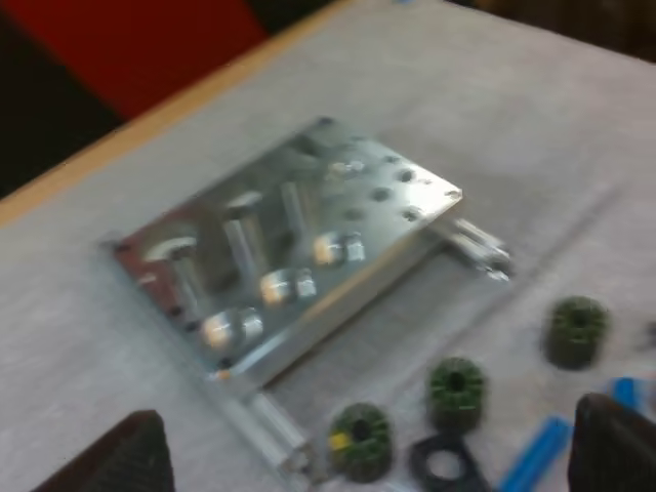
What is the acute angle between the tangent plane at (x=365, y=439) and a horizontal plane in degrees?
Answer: 0
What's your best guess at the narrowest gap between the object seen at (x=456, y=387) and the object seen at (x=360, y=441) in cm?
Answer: 3.1
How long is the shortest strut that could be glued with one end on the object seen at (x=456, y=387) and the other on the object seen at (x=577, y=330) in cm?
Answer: 5.7
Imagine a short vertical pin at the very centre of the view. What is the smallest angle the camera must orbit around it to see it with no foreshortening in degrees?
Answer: 46
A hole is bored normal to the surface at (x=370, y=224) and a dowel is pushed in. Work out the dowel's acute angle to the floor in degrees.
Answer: 89
